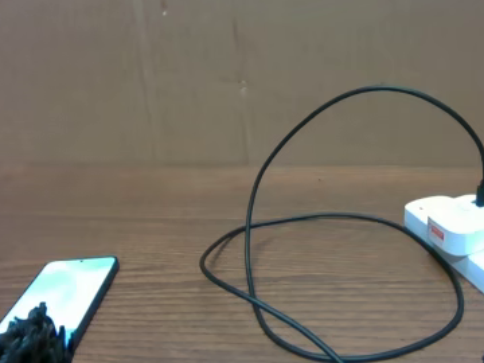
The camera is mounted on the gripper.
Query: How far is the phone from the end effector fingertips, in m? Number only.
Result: 0.378
